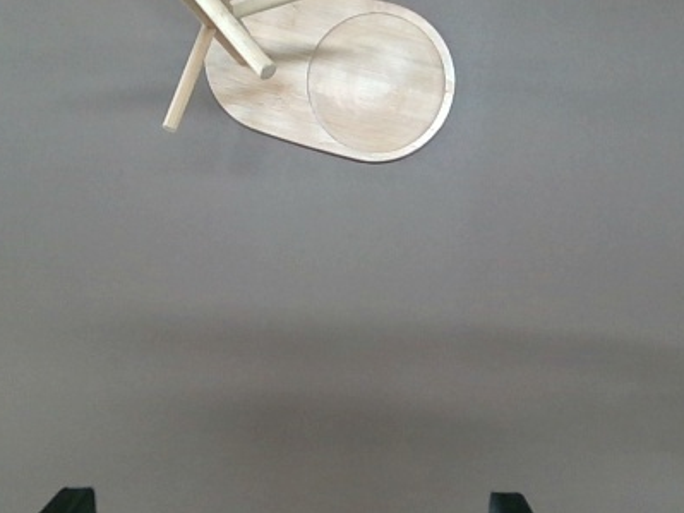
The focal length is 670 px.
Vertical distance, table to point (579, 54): 0.000m
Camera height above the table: 0.596m
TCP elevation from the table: 0.438m
